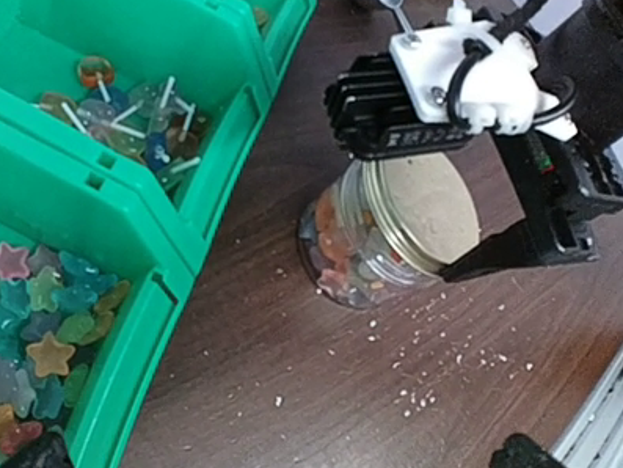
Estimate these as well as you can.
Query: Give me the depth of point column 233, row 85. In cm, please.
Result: 28.7 cm
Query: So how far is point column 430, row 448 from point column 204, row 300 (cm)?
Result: 17.1 cm
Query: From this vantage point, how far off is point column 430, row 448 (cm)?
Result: 31.4 cm
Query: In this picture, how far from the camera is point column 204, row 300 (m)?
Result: 0.279 m
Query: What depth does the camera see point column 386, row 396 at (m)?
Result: 0.313 m
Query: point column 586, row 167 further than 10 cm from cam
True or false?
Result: True
